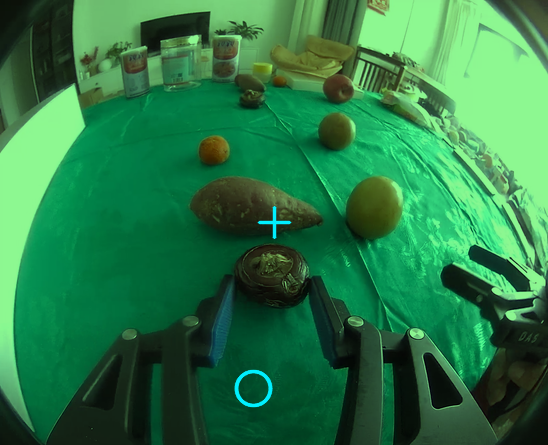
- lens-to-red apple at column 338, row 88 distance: 0.349 meters
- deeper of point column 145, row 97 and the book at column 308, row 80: the book at column 308, row 80
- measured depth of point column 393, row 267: 0.153 meters
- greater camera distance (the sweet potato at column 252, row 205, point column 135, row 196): point column 135, row 196
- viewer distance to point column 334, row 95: 0.362 meters
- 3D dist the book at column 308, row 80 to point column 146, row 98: 0.366 meters
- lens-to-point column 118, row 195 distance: 0.165 meters
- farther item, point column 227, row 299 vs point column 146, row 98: point column 146, row 98
